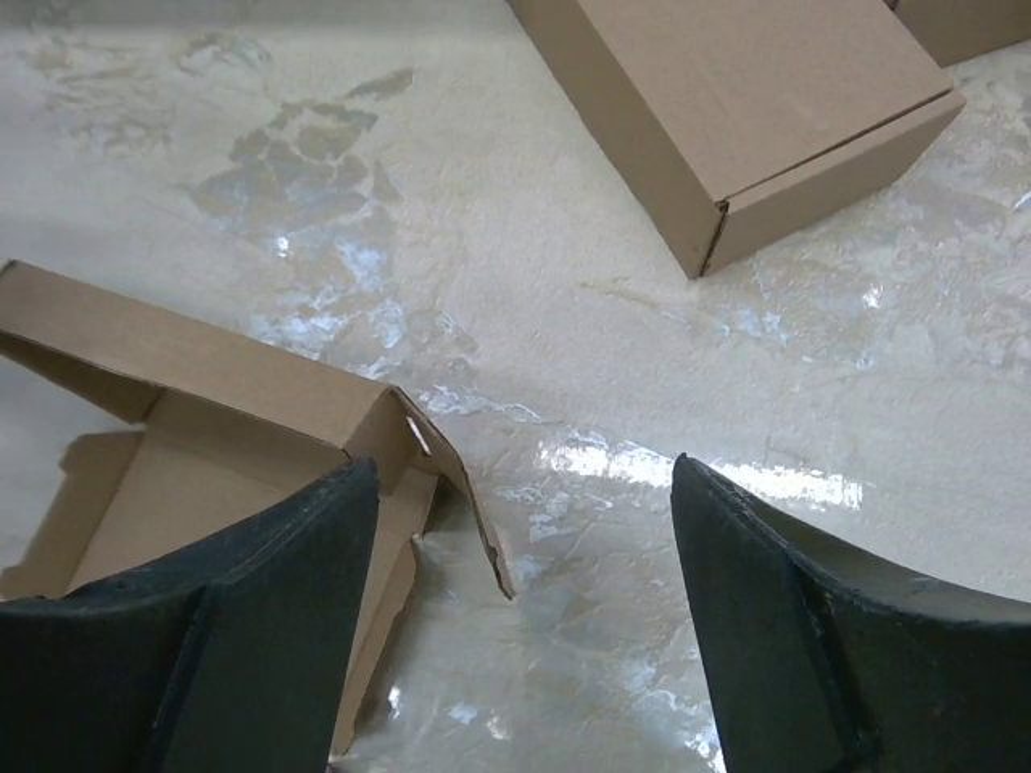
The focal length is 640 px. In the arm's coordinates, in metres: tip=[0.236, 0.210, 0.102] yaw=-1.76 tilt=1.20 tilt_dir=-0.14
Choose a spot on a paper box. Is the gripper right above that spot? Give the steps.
Paper box: at (957, 31)
Where the gripper would land: (554, 520)
Gap right in the image ≈ 0.162 m
Gap up in the image ≈ 0.182 m
Image right, in the arm's axes = (cos(yaw), sin(yaw)) = (cos(-1.76), sin(-1.76)) = (-0.188, -0.982)
Image up, in the arm's axes = (-sin(yaw), cos(yaw)) = (0.982, -0.188)
Move = gap right * image right + gap up * image up = 0.162 * (-0.188, -0.982) + 0.182 * (0.982, -0.188) = (0.148, -0.193) m
New position = tip + move = (0.236, 0.210) + (0.148, -0.193) = (0.384, 0.017) m
Length of the move = sqrt(0.148^2 + (-0.193)^2) = 0.243 m
Lined up (within 0.02 m)? 0.243 >= 0.02, so no
